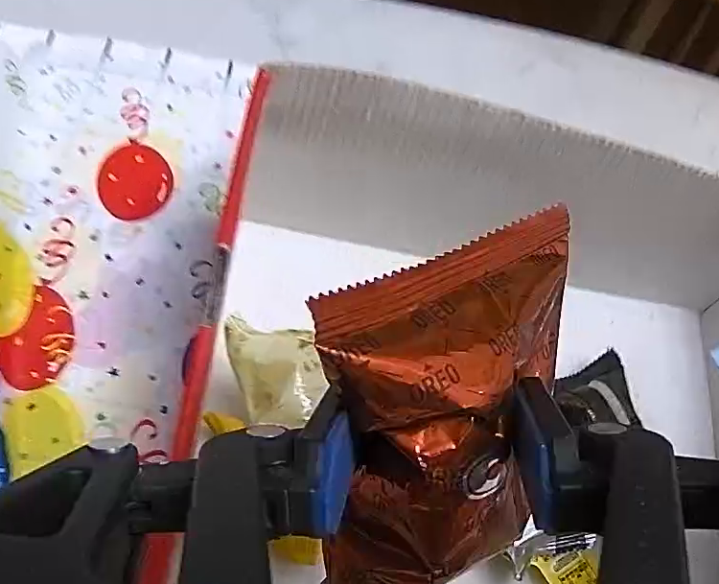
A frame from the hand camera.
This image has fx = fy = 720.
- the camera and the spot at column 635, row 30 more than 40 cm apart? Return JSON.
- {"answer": true}
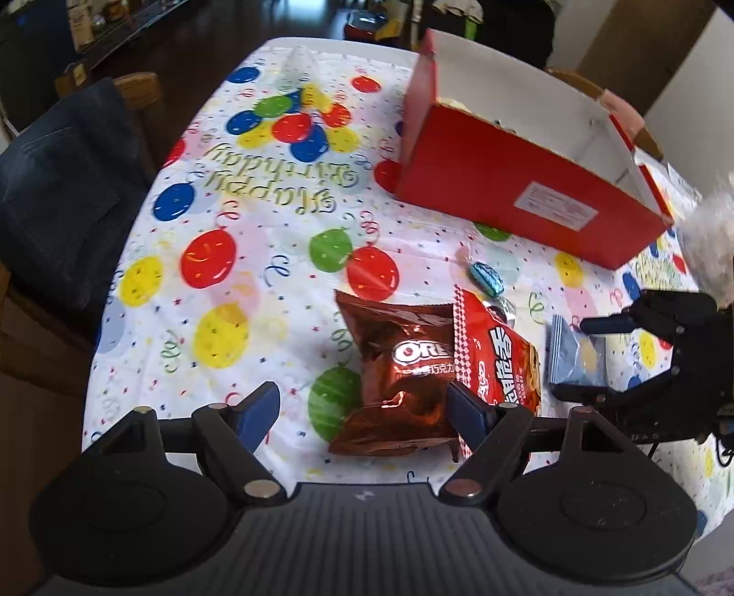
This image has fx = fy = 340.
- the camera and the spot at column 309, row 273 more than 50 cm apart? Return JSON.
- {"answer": false}
